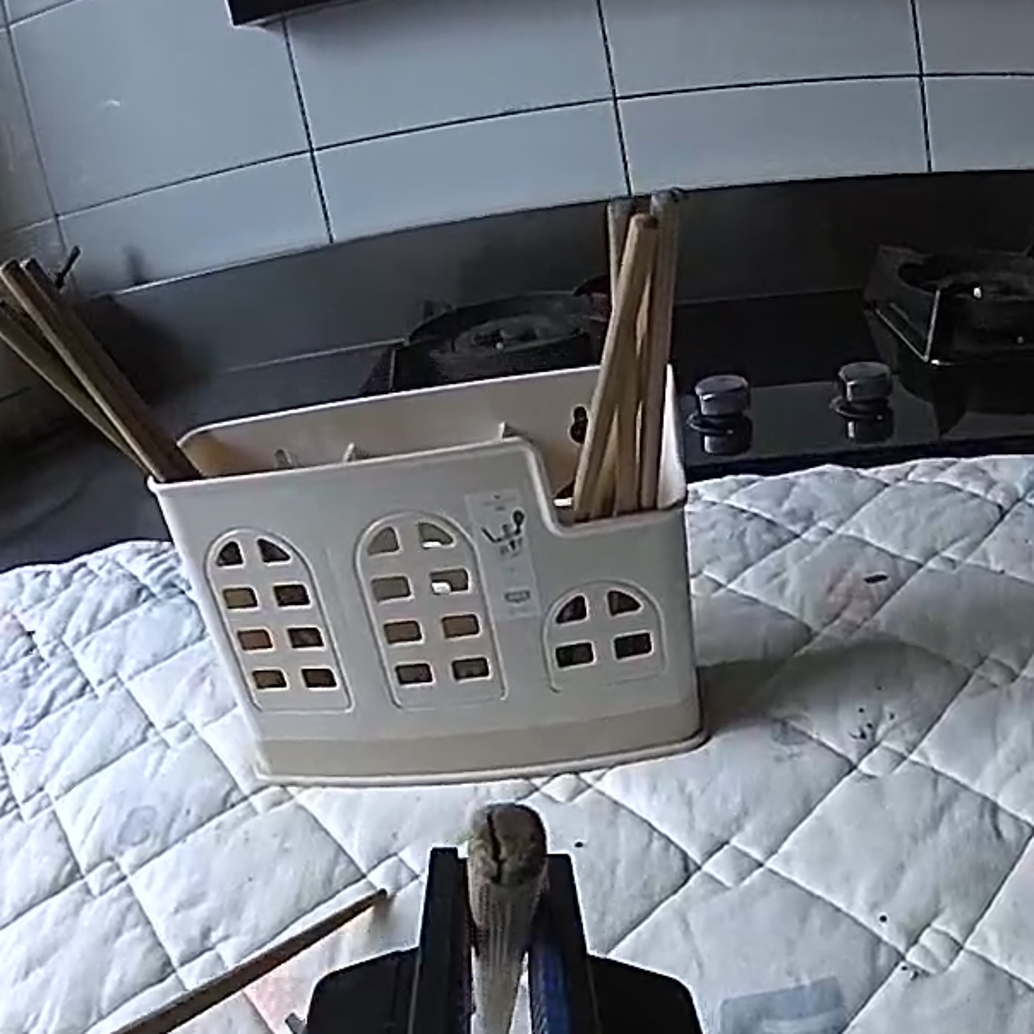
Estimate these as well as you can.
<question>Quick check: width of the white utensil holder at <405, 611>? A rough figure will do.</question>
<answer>19 centimeters</answer>
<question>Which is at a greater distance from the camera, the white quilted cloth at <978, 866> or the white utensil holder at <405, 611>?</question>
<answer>The white utensil holder</answer>
